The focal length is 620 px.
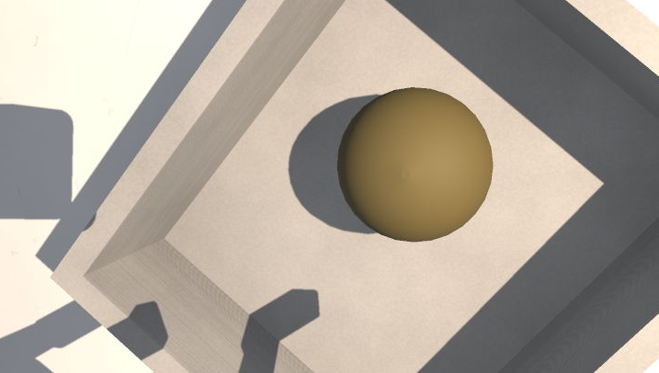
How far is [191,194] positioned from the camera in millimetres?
206

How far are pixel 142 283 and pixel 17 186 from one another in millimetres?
79

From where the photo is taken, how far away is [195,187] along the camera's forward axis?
0.204 m

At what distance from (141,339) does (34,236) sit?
0.088 meters

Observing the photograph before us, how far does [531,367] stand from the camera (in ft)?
0.583

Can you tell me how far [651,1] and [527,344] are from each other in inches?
4.24

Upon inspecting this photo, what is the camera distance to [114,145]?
0.723 ft

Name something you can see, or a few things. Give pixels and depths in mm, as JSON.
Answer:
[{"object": "ball", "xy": [414, 164], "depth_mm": 152}, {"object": "bin", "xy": [462, 308], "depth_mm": 198}]

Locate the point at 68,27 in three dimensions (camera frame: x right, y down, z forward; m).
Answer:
(-0.091, -0.055, 0.218)

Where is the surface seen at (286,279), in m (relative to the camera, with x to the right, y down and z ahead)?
(-0.015, 0.032, 0.210)

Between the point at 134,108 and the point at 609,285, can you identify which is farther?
the point at 134,108

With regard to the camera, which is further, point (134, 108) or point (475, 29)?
point (134, 108)

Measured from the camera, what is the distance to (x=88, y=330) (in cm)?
23.4

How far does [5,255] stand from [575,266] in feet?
0.670

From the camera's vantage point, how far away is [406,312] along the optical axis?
0.663 ft

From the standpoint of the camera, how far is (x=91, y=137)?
22.2 centimetres

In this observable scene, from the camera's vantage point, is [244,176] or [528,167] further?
[244,176]

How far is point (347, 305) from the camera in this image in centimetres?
20.6
